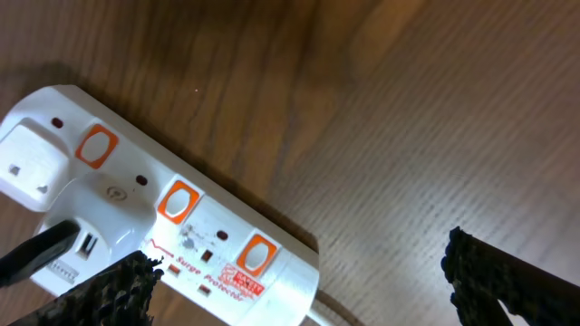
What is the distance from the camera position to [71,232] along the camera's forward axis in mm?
128

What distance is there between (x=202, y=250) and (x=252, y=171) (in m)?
0.053

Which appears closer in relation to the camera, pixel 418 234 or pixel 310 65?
pixel 310 65

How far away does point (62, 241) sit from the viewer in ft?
0.407

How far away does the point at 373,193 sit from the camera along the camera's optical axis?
0.172 m

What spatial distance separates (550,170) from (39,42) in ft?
0.968

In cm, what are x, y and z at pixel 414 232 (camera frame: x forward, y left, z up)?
(17.6, -7.6, -4.2)

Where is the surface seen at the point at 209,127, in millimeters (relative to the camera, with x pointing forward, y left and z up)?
(172, 45, 20)

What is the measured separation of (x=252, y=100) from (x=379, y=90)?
0.226 ft

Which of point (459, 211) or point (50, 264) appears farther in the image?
point (459, 211)

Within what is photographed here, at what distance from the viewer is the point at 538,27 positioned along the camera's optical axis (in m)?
0.139

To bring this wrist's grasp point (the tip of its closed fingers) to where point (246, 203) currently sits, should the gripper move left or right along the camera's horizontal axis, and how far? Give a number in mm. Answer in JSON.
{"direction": "left", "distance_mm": 25}

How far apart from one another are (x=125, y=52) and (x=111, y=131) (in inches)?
1.81

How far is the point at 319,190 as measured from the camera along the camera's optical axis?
0.175 m

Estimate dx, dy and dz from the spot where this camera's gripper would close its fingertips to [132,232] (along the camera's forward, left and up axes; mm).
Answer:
(47, 75, 0)

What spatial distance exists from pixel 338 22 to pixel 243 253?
0.134 m

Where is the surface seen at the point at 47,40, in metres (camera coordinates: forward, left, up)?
(0.168, 0.138, 0.070)

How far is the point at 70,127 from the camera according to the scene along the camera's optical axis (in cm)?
15.7

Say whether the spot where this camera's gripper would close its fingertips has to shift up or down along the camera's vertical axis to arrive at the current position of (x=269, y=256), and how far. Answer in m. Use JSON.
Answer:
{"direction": "down", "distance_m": 0.019}

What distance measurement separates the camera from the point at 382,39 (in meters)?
0.148

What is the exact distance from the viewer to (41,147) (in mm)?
155

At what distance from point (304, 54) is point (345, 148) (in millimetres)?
55

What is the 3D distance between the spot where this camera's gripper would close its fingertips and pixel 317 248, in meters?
0.095

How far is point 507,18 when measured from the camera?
13.9cm
